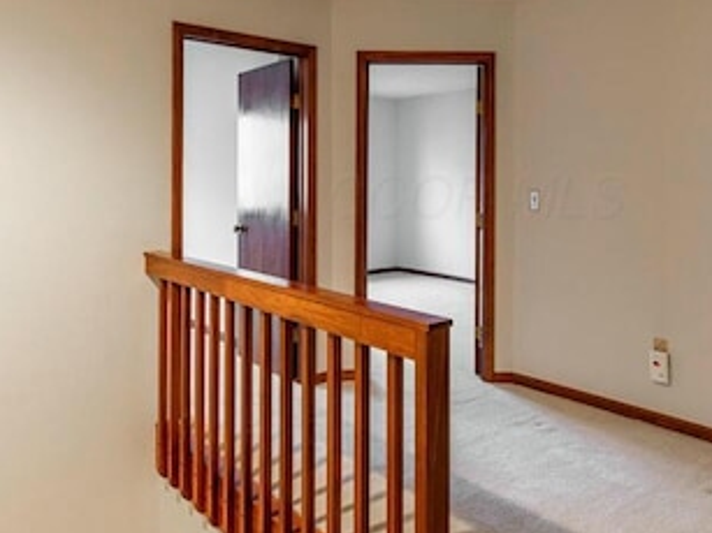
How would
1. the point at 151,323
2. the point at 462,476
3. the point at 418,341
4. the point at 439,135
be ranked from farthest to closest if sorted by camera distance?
the point at 439,135 > the point at 151,323 > the point at 462,476 > the point at 418,341

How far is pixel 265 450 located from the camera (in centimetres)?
229

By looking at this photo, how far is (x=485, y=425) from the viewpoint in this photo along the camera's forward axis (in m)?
3.19

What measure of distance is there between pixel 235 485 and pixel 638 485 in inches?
59.9

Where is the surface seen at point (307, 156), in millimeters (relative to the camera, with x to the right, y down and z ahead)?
(-246, -625, 3669)

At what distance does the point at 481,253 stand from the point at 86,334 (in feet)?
6.67

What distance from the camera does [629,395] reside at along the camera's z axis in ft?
10.3

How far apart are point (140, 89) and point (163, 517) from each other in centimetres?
196

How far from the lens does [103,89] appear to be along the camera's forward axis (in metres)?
3.03

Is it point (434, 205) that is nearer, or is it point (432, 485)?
point (432, 485)

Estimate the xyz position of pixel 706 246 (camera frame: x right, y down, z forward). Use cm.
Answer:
(159, -8, 270)

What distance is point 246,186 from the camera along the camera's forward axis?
14.5 ft

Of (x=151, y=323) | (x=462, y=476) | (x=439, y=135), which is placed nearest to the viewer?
(x=462, y=476)

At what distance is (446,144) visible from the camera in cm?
804

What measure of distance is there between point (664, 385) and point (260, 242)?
247cm

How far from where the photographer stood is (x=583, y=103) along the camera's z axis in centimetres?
324

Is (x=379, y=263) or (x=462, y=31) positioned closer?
(x=462, y=31)

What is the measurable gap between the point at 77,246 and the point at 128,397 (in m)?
0.72

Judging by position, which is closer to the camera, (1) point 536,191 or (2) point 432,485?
(2) point 432,485

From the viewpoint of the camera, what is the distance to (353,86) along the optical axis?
12.1 ft

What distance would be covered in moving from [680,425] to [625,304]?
2.01ft

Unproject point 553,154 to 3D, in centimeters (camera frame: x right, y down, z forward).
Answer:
(111, -63, 344)

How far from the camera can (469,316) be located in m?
5.93
